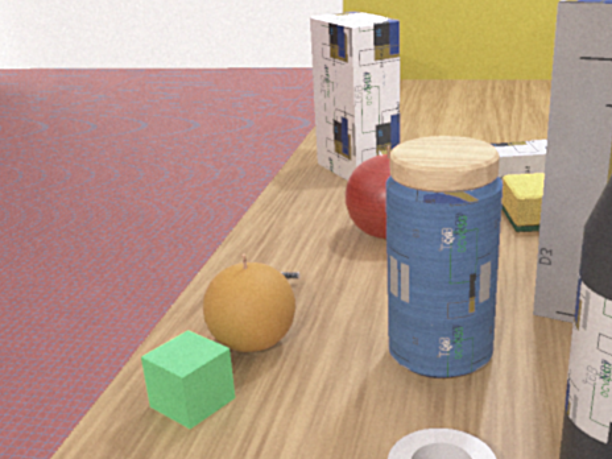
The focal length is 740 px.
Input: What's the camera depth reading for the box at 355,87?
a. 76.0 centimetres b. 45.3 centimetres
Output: a. 76.0 centimetres
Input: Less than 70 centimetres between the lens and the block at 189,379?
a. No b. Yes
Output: b. Yes
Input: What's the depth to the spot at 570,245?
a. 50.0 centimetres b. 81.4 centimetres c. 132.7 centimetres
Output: a. 50.0 centimetres
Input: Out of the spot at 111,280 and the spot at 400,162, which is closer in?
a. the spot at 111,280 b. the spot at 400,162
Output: b. the spot at 400,162
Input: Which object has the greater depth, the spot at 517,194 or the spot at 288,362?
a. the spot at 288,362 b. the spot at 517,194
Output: b. the spot at 517,194
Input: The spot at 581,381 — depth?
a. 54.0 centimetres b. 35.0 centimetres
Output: b. 35.0 centimetres
